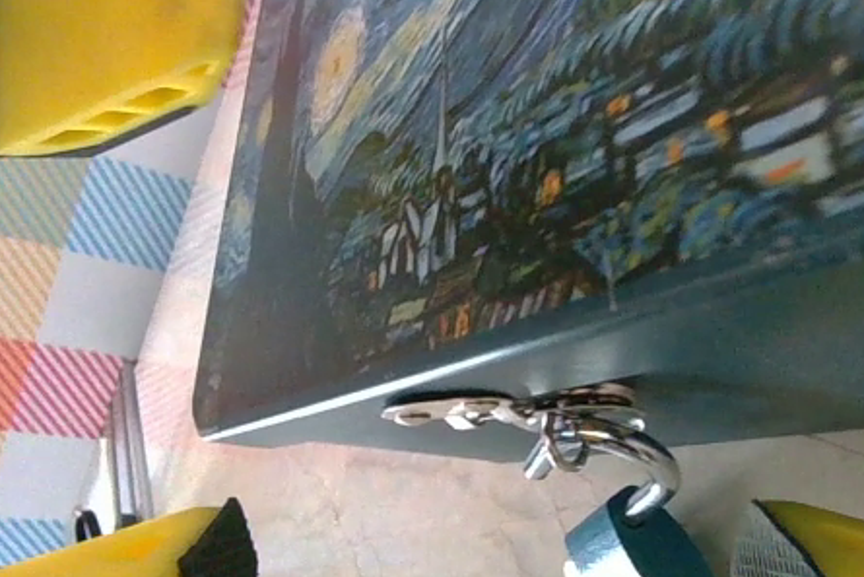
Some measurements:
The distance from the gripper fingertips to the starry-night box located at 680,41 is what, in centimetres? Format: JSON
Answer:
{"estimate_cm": 6.3}
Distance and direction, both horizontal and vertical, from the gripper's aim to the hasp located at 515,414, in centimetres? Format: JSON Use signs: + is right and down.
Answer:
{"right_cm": 0.3, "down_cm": -1.3}
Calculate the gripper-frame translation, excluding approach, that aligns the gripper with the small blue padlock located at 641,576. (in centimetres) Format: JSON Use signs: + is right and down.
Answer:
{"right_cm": 2.5, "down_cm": 2.6}
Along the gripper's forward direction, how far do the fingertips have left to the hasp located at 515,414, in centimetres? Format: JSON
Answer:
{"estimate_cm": 0.9}
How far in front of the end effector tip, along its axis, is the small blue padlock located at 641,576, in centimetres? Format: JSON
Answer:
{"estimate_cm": 1.8}
